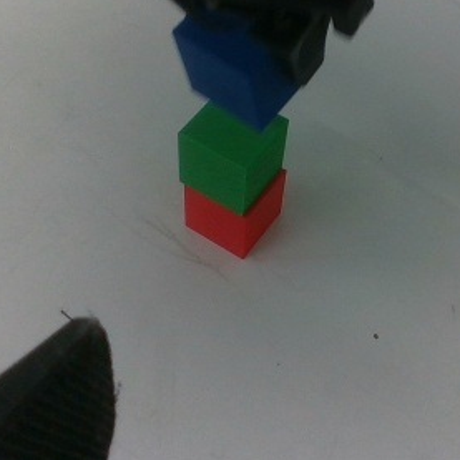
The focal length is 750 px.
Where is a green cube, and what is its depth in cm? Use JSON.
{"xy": [230, 153], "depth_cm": 44.5}
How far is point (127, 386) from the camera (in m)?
0.453
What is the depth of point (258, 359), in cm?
47.4
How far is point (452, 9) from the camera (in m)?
0.723
